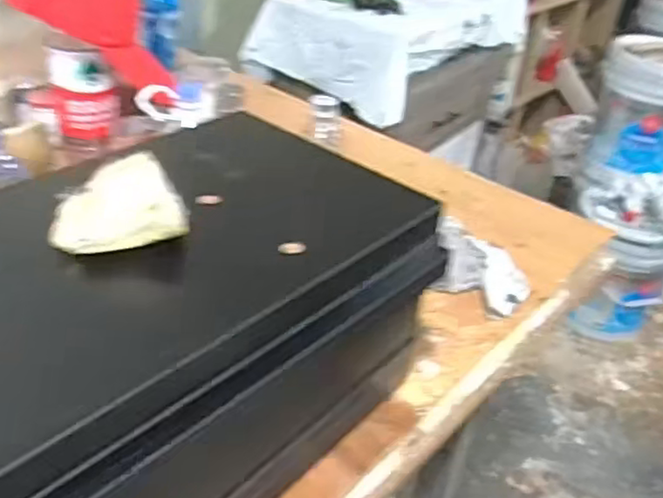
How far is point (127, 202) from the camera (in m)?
0.402
